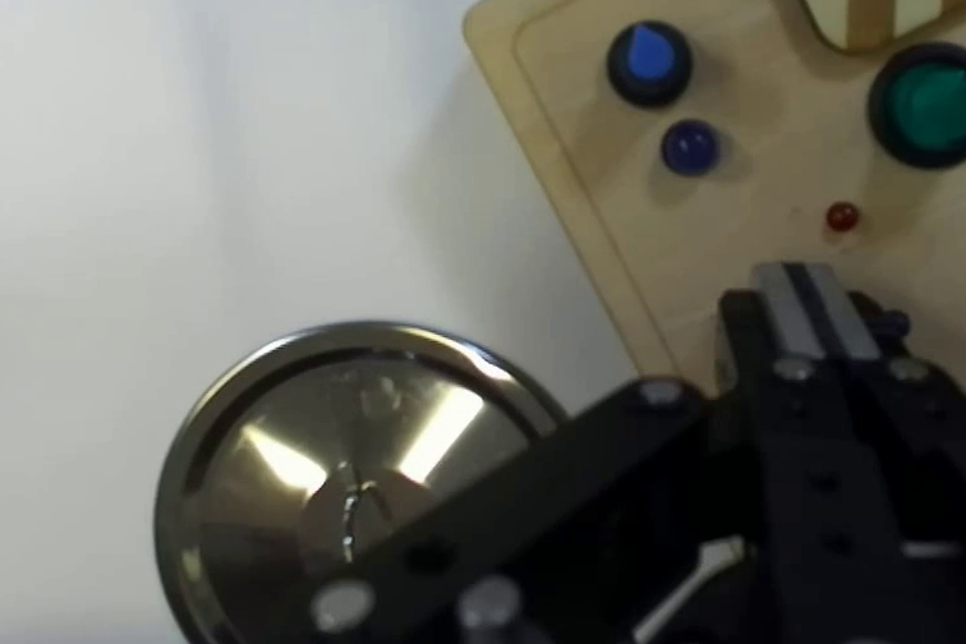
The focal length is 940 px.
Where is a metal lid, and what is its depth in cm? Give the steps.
Position in the image: (369, 413)
Endpoints: (170, 605), (456, 338)
Size in pixels = √((456 - 170)² + (605 - 338)²) = 391 px
True size ≈ 9.1 cm
Distance from the camera = focal length · true size / size in pixels = 940 · 9.1 / 391 = 21.9 cm
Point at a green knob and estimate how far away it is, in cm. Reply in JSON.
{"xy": [943, 109], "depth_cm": 15.5}
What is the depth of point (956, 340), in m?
0.165
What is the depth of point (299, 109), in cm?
20.3
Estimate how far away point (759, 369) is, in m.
0.132
